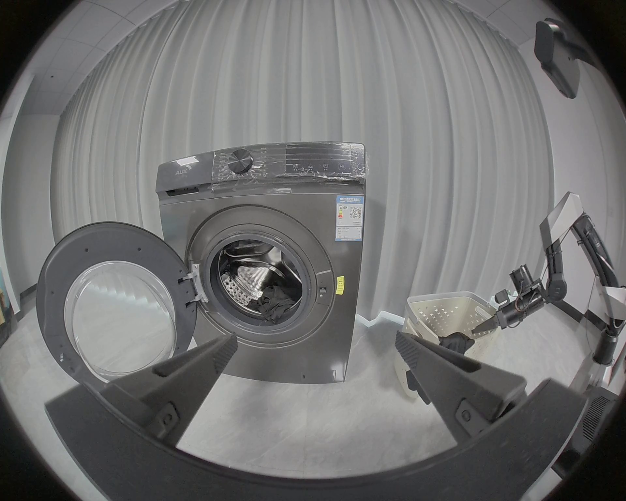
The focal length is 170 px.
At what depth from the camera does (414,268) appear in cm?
86.6

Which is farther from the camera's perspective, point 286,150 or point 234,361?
point 234,361

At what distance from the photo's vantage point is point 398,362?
592mm

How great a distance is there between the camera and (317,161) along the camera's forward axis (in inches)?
14.15

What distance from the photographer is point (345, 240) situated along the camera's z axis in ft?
1.360

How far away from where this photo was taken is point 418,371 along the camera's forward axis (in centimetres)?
6.9

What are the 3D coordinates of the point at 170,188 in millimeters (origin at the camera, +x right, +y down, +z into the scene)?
(-399, -175, 368)

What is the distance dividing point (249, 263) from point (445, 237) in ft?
3.506

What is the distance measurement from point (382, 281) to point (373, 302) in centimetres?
13.9

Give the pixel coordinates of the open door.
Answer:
[111,304]

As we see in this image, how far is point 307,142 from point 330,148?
0.056m

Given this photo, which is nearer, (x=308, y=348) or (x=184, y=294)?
(x=184, y=294)

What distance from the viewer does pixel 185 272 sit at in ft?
1.344

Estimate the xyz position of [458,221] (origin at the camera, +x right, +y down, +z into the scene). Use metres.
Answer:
(0.854, -0.167, 0.784)

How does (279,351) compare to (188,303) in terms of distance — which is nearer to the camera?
(188,303)

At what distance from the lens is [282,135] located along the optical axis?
80.2 centimetres

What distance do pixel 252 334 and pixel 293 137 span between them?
912 millimetres

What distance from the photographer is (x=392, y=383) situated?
0.566 m
